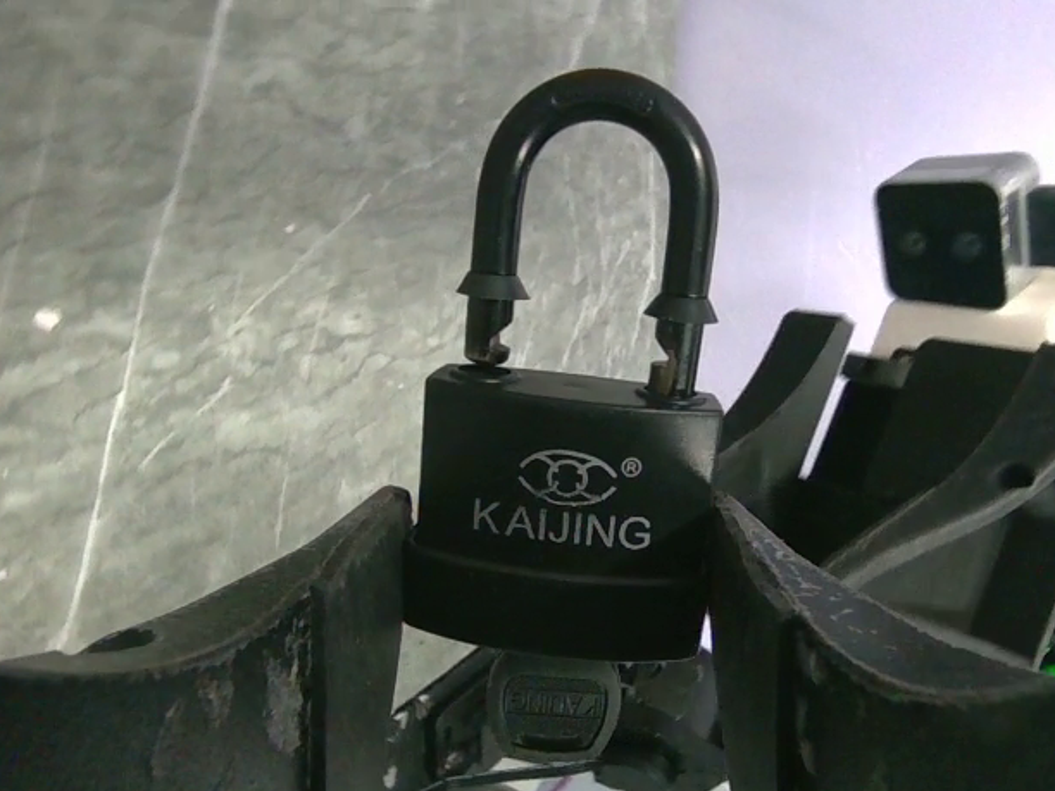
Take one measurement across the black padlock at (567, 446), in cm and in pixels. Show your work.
True span ≈ 9.9 cm
Edge pixels: (548, 654), (604, 69)
Span in pixels = √((604 - 548)² + (654 - 69)²) = 588 px
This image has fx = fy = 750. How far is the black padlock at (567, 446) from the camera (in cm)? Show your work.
Depth = focal length × true span / span in pixels = 750 × 9.9 / 588 = 12.6 cm
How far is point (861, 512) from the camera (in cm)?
20.9
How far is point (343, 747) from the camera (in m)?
0.10
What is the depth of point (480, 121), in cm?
39.7
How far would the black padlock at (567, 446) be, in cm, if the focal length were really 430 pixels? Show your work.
Depth = focal length × true span / span in pixels = 430 × 9.9 / 588 = 7.2 cm
